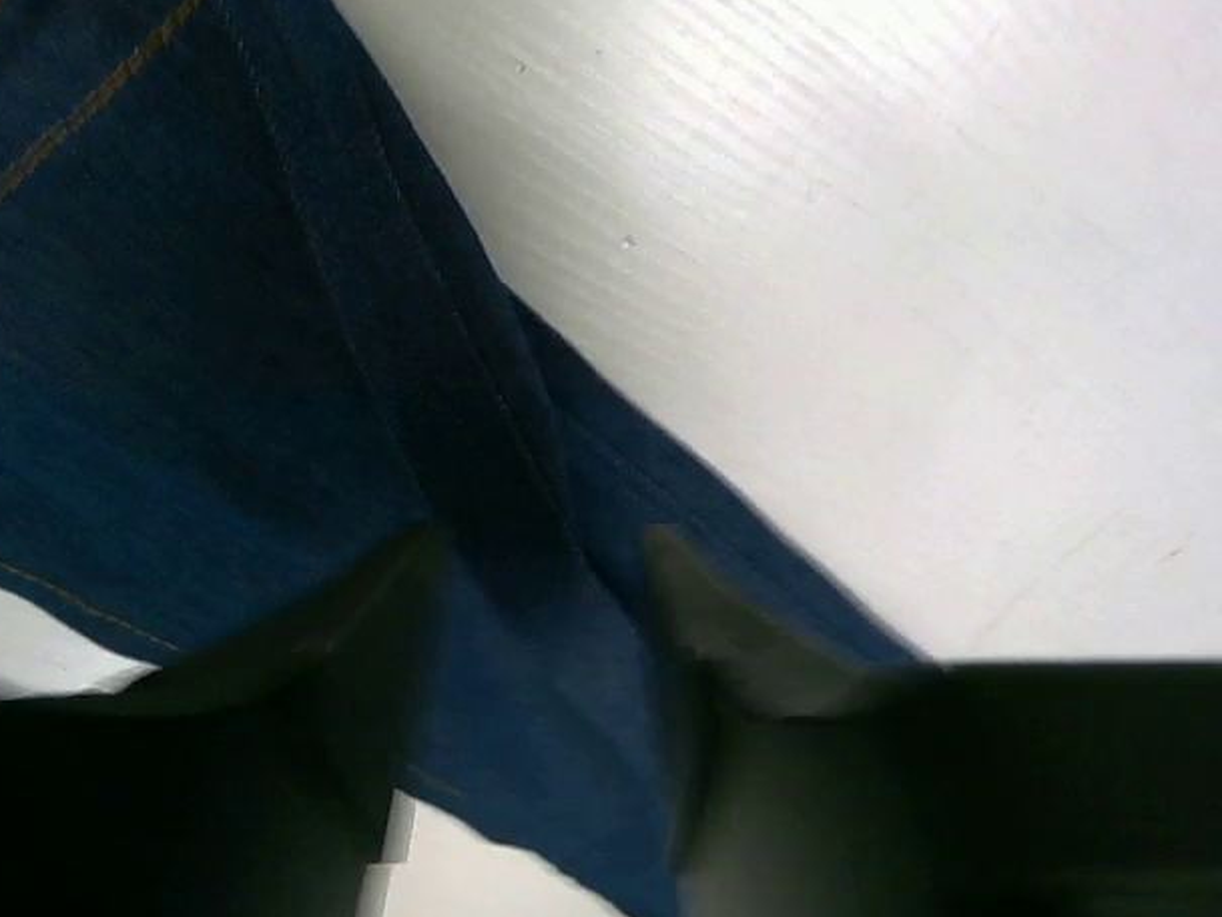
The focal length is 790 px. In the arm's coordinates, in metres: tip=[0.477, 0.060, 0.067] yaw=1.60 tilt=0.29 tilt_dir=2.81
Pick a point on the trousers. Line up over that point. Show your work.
Trousers: at (239, 352)
Spot straight below the gripper: (522, 406)
Offset right in the image ≈ -0.064 m
Offset up in the image ≈ 0.016 m
Image right, in the arm's axes = (cos(yaw), sin(yaw)) = (cos(1.60), sin(1.60)) = (-0.029, 1.000)
Image up, in the arm's axes = (-sin(yaw), cos(yaw)) = (-1.000, -0.029)
Move = offset right * image right + offset up * image up = -0.064 * (-0.029, 1.000) + 0.016 * (-1.000, -0.029) = (-0.014, -0.064) m
Target = tip + move = (0.477, 0.060) + (-0.014, -0.064) = (0.463, -0.004) m
Length of the move = sqrt((-0.014)^2 + (-0.064)^2) = 0.066 m
Already lined up (within 0.02 m)? 0.066 >= 0.02, so no
